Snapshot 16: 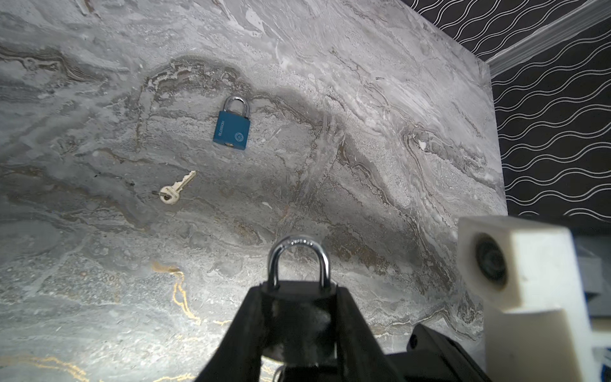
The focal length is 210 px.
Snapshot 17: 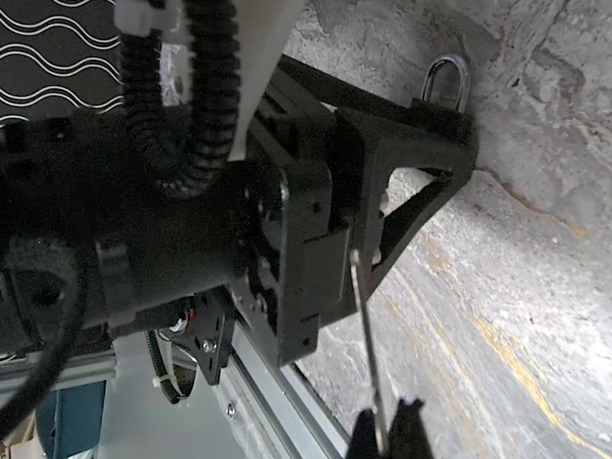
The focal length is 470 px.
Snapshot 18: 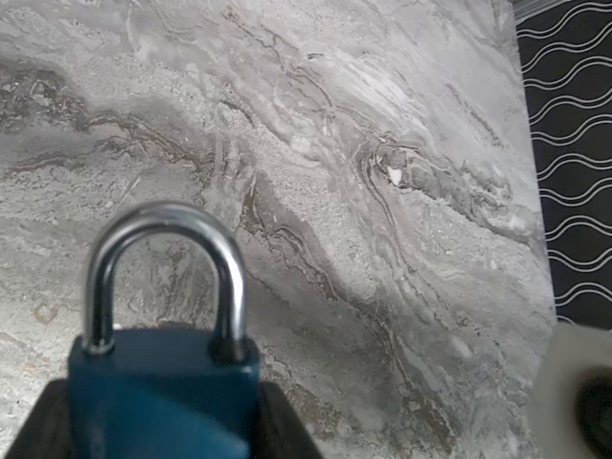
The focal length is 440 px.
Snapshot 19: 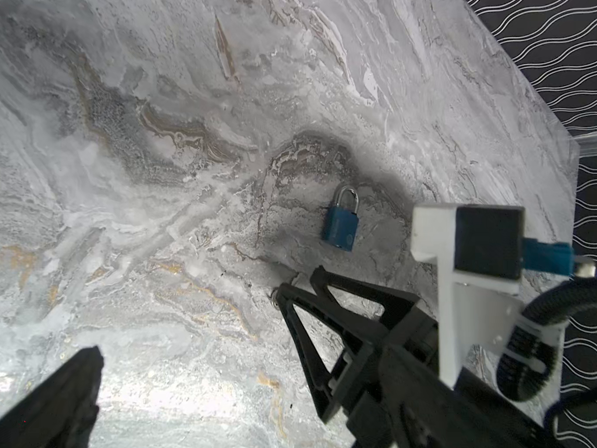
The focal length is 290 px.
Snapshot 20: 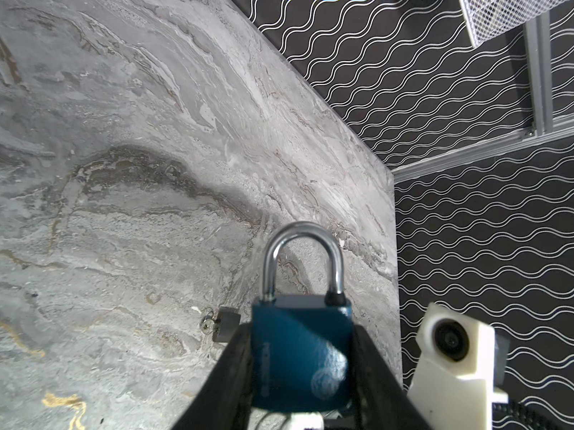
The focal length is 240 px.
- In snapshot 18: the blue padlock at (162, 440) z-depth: 8.4 cm.
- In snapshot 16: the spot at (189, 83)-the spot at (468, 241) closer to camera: The spot at (468, 241).
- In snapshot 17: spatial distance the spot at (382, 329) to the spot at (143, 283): 14.0 cm.
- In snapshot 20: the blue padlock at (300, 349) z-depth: 8.2 cm.
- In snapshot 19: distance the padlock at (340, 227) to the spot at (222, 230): 12.4 cm.
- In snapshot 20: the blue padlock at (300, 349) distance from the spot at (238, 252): 28.1 cm.
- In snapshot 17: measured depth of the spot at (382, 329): 24.8 cm.
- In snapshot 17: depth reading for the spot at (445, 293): 20.9 cm.
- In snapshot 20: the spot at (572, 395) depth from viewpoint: 43.8 cm.
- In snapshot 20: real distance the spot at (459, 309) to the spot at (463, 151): 43.4 cm.
